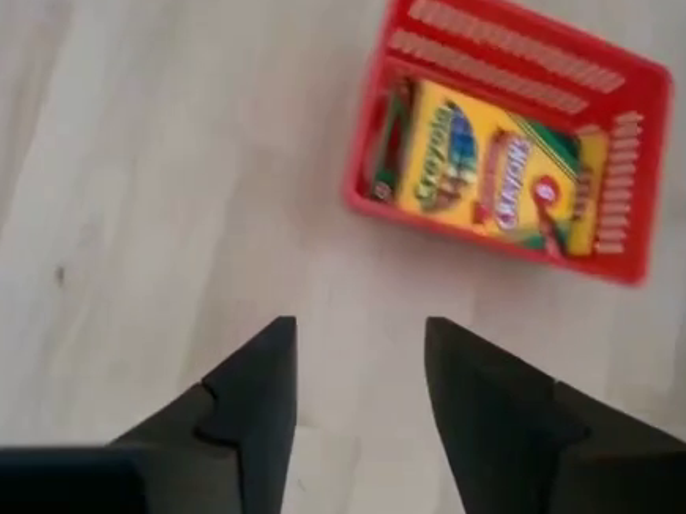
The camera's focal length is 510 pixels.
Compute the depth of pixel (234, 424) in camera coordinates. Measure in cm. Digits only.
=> 6.1
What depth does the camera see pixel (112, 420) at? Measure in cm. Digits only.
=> 22.9
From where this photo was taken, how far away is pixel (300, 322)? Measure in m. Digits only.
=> 0.257
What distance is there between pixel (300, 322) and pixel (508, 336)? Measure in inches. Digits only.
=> 4.7
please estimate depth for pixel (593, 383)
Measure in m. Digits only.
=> 0.303
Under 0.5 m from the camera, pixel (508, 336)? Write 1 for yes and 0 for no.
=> 1
